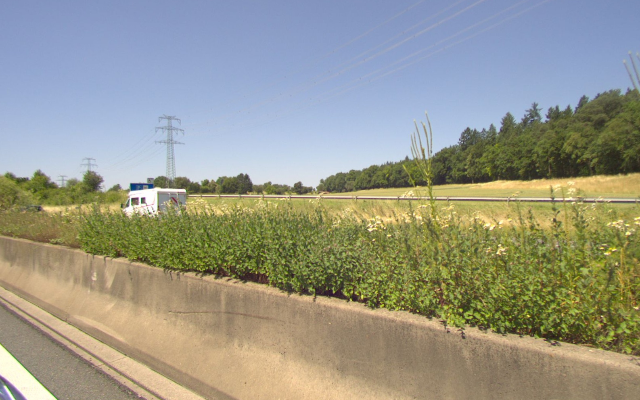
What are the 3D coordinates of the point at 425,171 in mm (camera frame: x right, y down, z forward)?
(802, -211, 3039)

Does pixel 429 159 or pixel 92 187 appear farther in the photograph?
pixel 92 187

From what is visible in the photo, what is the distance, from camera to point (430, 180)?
303 cm

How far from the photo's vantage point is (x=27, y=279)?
22.3ft

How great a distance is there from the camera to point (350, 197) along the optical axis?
3329cm

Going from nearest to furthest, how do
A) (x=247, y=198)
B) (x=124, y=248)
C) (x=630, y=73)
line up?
(x=630, y=73) → (x=124, y=248) → (x=247, y=198)

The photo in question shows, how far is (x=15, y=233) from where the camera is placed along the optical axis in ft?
26.5

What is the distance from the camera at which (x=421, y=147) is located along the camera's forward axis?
3.03m

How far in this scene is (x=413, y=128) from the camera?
2.98m

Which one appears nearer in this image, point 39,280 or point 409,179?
point 409,179

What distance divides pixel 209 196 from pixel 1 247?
40364 millimetres

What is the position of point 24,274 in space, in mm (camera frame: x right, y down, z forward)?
(-5038, 1227, 7024)

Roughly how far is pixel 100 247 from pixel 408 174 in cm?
387

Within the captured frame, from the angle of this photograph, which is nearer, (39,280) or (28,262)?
(39,280)

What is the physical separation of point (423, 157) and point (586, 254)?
4.15 feet

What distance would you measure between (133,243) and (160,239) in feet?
2.18

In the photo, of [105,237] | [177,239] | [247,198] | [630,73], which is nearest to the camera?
[630,73]

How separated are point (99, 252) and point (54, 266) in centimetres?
153

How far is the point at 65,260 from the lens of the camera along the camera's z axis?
228 inches

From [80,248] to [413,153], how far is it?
4.97 m

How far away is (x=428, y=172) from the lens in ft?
9.97

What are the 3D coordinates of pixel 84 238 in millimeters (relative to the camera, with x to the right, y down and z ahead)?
(-3239, 513, 5639)

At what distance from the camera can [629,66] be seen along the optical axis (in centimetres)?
243
